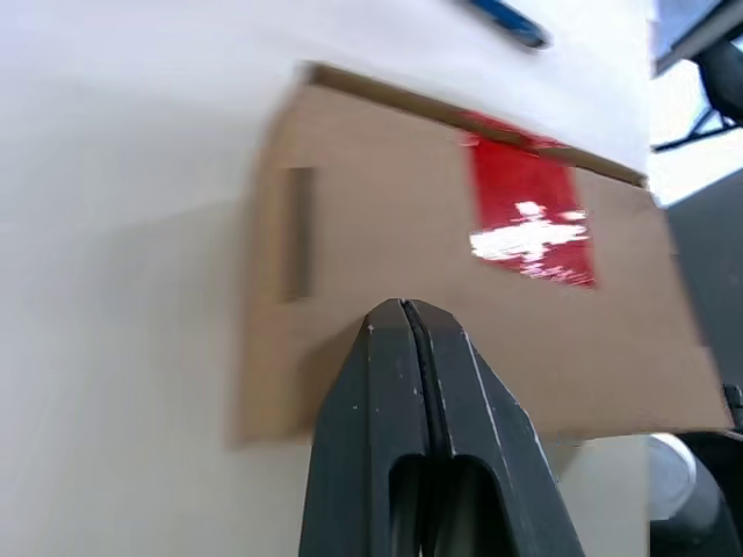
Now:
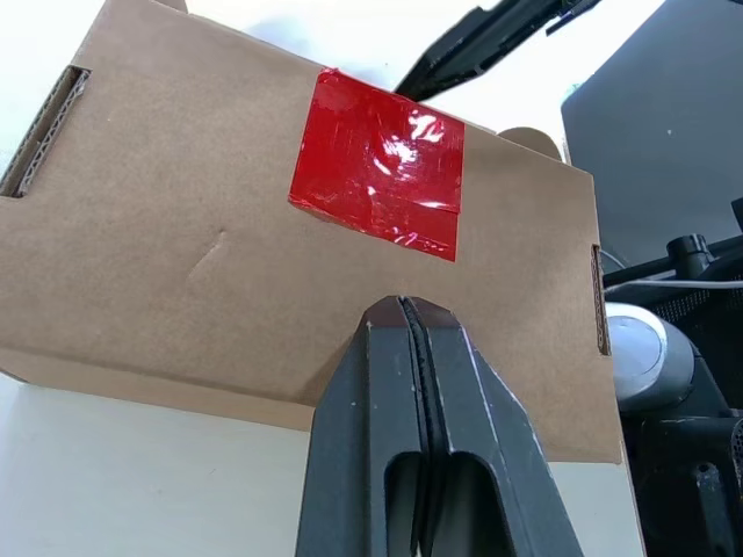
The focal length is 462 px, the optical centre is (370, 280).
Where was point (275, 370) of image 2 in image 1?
hidden
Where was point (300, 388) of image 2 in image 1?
hidden
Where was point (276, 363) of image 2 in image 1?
hidden
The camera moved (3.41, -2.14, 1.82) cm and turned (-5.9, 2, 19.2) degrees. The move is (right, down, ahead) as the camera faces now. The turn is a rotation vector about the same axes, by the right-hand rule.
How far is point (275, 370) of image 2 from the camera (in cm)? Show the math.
Match in image 1: hidden, so can't triangulate
Depth by eye ≈ 9.7 cm
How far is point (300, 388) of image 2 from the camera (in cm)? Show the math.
Match in image 1: hidden, so can't triangulate
Depth by eye ≈ 9.7 cm
